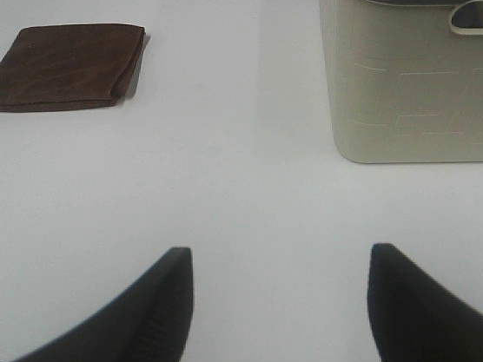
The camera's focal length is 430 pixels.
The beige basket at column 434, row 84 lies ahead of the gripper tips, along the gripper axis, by 26 centimetres.
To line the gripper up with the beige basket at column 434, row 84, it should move 14 centimetres right and 0 centimetres up.
